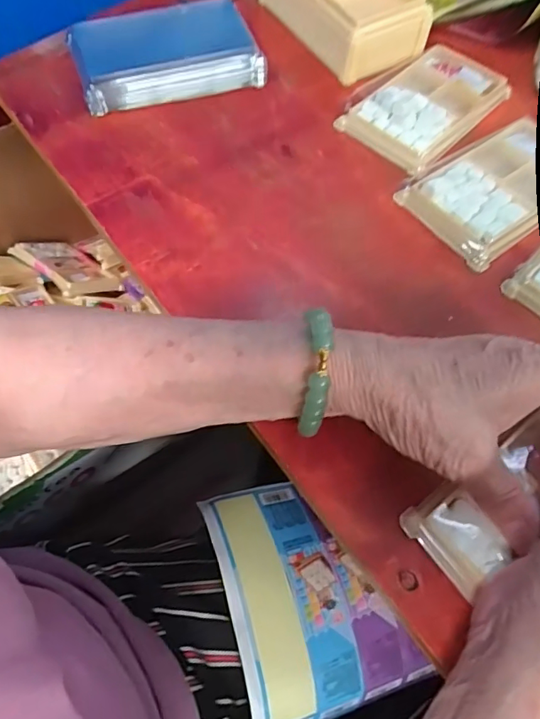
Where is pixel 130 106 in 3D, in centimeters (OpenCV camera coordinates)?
(-10.7, -19.4, 38.2)

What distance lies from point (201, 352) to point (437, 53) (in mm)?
377

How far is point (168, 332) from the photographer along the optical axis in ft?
0.735

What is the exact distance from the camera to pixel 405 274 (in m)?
0.319

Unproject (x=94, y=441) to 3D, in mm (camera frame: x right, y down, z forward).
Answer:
(-83, 39, 235)

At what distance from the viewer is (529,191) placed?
1.159 feet

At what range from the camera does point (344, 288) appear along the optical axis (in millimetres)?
314

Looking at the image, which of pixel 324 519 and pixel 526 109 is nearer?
pixel 324 519

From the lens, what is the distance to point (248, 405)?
23.5cm

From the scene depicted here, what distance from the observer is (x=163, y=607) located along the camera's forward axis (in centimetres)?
35.6

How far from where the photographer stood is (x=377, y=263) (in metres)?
0.321

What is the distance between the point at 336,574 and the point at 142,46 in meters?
0.467

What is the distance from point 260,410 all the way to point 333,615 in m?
0.235

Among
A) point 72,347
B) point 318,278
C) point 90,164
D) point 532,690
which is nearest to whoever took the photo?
point 532,690

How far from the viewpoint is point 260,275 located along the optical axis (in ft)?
1.044

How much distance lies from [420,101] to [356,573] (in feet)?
1.242

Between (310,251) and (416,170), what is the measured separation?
108mm

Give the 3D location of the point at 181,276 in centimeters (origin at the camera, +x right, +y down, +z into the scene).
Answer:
(-5.6, -5.2, 31.3)

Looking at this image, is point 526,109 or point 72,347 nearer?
point 72,347

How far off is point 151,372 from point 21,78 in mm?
312

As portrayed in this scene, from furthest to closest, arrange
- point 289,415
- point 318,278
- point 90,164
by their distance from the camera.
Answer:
point 90,164 → point 318,278 → point 289,415

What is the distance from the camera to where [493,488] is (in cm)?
22.5

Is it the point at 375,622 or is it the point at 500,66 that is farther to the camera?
the point at 500,66
